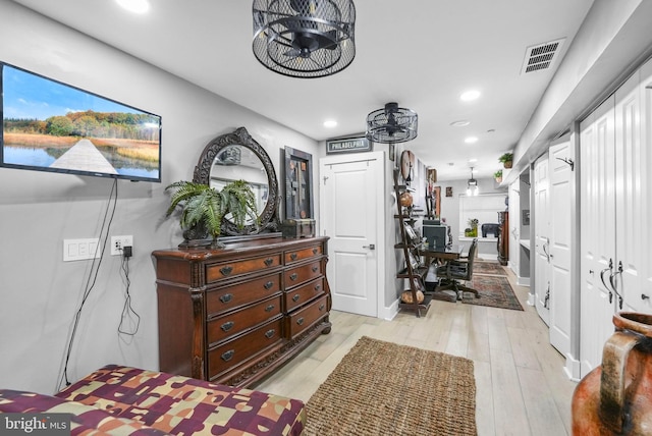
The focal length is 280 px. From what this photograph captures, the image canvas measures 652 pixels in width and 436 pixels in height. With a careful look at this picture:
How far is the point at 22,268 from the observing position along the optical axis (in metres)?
1.43

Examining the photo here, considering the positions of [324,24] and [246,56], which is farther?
[246,56]

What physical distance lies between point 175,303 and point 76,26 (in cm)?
177

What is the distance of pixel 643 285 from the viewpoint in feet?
4.63

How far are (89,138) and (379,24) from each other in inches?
71.6

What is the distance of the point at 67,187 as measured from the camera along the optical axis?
1.60 m

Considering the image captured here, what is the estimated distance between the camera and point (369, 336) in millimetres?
3078

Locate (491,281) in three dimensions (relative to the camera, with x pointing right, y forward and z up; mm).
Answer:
(3258, 5465, -1253)

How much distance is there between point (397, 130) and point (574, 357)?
2416 mm

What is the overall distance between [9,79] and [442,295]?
5.04 m

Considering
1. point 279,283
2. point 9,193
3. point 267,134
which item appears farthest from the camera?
point 267,134

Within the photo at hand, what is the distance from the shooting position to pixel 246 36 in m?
1.75

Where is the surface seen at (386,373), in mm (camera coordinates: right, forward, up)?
(513, 2350, -1315)

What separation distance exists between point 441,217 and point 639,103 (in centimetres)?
787

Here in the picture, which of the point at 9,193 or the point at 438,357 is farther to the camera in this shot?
the point at 438,357

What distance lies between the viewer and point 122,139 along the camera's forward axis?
1732 millimetres

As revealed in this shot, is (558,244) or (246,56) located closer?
(246,56)

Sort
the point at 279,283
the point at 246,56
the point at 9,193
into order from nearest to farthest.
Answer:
the point at 9,193
the point at 246,56
the point at 279,283

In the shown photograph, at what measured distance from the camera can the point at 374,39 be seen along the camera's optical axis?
70.2 inches

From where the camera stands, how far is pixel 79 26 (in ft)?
5.31

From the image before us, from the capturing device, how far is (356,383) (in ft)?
7.25

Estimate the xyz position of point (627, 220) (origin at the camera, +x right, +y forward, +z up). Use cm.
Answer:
(169, 156, -1)

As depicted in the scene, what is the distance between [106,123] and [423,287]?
4316 millimetres
